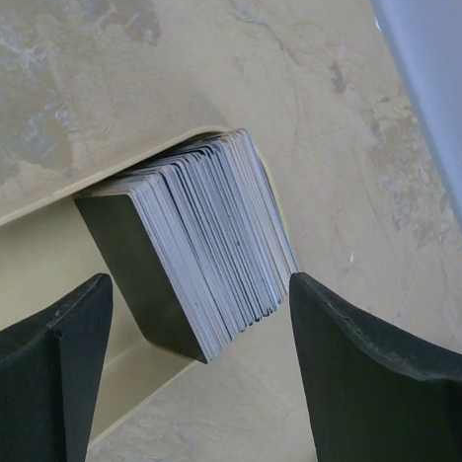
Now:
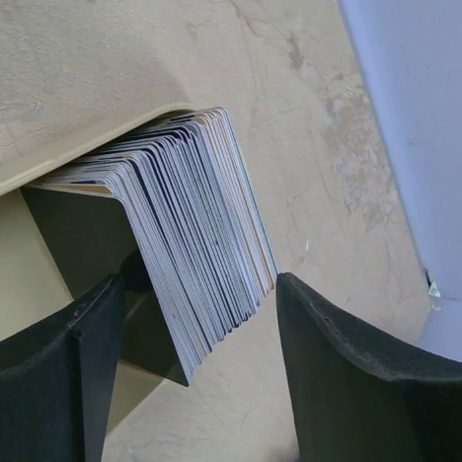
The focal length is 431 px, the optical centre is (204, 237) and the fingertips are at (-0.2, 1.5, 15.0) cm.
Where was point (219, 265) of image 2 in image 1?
[240, 263]
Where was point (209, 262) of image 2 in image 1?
[231, 260]
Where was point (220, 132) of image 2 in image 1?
[243, 150]
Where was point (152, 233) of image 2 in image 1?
[177, 233]
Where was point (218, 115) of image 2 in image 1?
[241, 135]
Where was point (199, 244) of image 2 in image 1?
[221, 244]
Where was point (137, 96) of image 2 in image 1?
[190, 119]
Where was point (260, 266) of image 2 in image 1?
[281, 266]
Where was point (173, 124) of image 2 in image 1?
[202, 143]
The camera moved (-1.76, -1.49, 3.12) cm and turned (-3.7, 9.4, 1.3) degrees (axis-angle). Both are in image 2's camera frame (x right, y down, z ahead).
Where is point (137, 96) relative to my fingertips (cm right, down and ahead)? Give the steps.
Same point in image 1: (190, 119)
Lens distortion: small
With the camera's turn undone = (190, 119) rotated by (3.7, -9.4, -1.3) degrees = (114, 87)
Shift in x = 114 - 137 = -23 px
Pixels from centre = 114 - 204 = -90 px
Depth = (focal length * move right - pixels from centre * move ahead) / shift = (431 * (-1.76) - (-90) * 3.12) / (-23) = (-758.56 - (-280.8)) / (-23) = -477.76 / (-23) = 20.8 cm
Right of the camera = (x - centre x) * depth / focal length = (137 - 204) * 20.8 / 431 = -3.2 cm
Down from the camera = (y - centre y) * depth / focal length = (96 - 237) * 20.8 / 431 = -6.8 cm
From the fingertips = (right, down, depth) - fingertips = (-3.2, -6.8, 20.8) - (-0.2, 1.5, 15.0) = (-3.0, -8.3, 5.8) cm
Is that point where the fingertips would close? no
